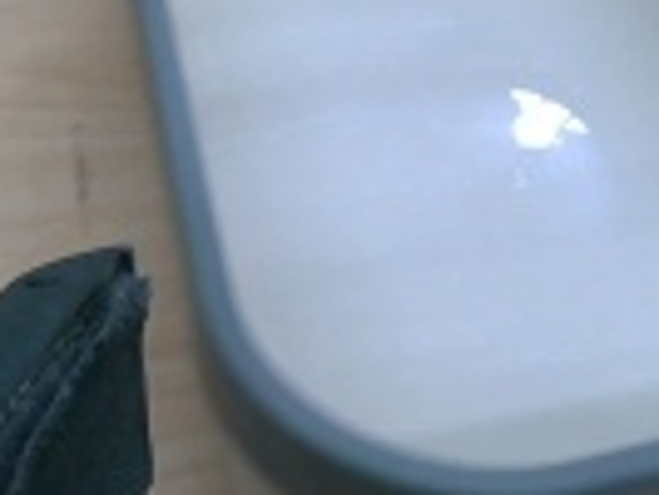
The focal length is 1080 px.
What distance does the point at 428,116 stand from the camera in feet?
0.987

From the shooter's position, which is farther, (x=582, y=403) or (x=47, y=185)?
(x=47, y=185)

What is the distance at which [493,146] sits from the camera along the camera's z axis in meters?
0.295

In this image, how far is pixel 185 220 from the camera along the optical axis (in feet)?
0.469

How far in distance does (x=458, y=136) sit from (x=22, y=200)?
0.382ft

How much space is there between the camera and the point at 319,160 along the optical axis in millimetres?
284

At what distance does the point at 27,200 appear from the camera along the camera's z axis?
10.60 inches

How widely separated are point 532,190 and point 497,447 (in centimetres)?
8.2

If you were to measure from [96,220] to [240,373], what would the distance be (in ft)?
0.494

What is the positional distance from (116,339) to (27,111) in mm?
217

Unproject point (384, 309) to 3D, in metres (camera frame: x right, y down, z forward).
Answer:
(0.013, 0.015, 0.252)

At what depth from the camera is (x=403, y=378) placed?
239mm

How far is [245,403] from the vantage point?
0.125 m

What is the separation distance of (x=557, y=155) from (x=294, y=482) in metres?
0.190

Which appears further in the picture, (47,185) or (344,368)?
(47,185)

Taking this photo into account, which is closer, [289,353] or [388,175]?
[289,353]

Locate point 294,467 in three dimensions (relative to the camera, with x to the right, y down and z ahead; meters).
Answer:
(-0.004, 0.025, 0.124)

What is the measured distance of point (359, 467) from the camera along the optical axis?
11.9 cm

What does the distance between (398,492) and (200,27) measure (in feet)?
0.737

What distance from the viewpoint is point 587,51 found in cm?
32.9

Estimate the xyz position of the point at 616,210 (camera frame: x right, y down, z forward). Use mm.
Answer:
(76, -10, 282)
